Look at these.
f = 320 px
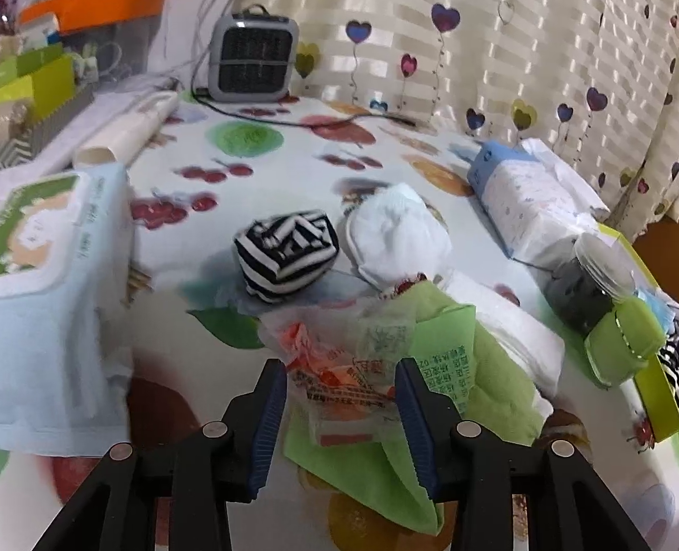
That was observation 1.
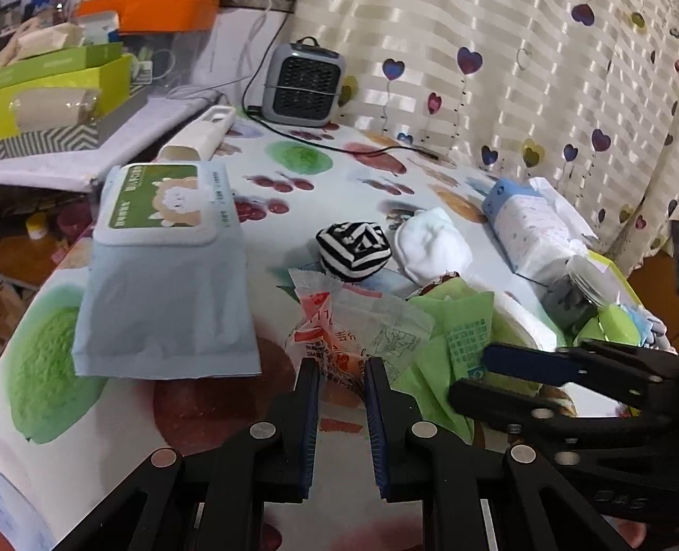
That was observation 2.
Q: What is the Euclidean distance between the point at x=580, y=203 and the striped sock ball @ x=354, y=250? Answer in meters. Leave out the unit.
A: 0.93
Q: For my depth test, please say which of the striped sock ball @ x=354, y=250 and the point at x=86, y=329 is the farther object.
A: striped sock ball @ x=354, y=250
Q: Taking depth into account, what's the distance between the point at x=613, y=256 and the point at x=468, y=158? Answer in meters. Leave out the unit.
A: 0.72
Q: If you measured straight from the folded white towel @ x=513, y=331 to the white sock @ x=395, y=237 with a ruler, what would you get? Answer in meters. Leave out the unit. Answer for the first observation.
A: 0.09
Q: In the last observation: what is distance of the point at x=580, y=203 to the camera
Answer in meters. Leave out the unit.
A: 0.78
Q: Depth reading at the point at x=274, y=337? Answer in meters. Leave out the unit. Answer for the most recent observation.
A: 0.19
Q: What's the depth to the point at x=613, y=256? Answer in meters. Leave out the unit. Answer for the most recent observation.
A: 0.86
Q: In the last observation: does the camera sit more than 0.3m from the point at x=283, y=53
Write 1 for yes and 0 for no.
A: 1
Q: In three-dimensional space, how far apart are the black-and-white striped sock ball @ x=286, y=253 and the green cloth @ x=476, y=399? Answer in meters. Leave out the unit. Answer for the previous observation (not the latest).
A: 0.12
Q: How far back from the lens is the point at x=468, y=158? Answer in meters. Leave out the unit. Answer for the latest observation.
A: 0.72
